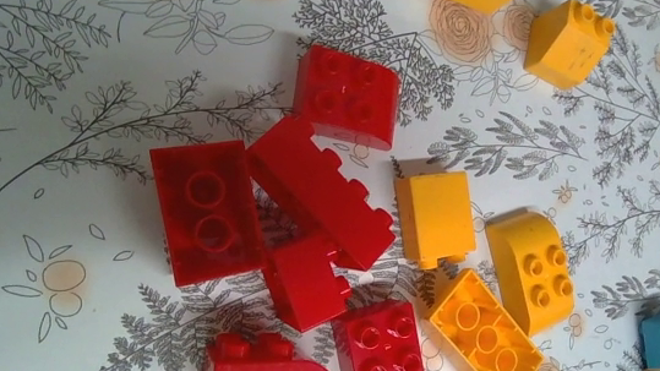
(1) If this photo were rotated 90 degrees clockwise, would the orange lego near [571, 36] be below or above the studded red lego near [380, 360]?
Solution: below
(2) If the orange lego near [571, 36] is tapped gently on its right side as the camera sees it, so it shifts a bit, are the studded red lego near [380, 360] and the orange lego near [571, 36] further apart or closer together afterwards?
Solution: closer together
